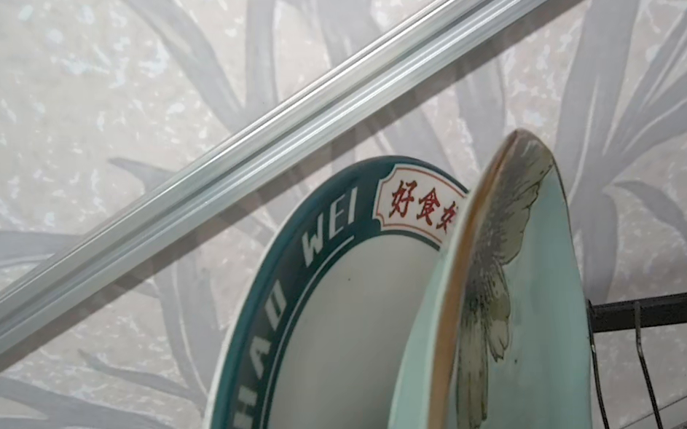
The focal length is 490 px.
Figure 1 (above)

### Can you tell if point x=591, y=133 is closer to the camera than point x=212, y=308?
Yep.

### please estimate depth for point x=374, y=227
Roughly 15.2 centimetres.

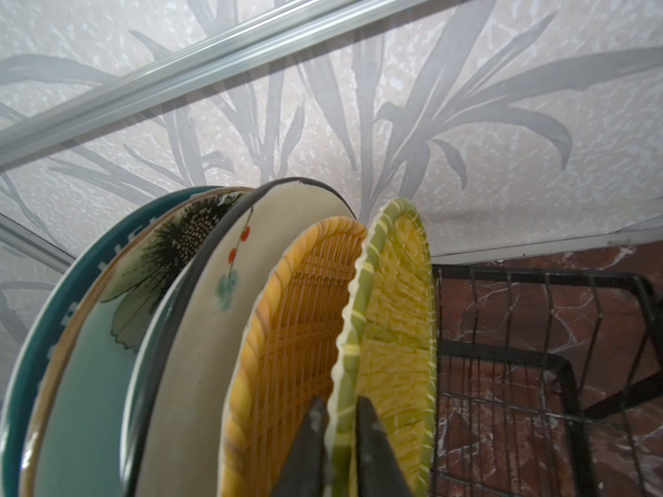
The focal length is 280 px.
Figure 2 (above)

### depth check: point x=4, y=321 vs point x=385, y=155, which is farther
Point x=4, y=321.

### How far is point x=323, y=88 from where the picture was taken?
Roughly 32.9 centimetres.

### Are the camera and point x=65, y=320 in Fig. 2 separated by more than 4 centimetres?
Yep.

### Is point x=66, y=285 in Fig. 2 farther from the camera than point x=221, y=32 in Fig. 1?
Nope.

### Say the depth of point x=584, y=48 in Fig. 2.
Roughly 27.5 centimetres.

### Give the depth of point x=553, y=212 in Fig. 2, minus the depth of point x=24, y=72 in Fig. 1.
10.2 centimetres.

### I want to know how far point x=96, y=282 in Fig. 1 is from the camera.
Roughly 34.2 centimetres.

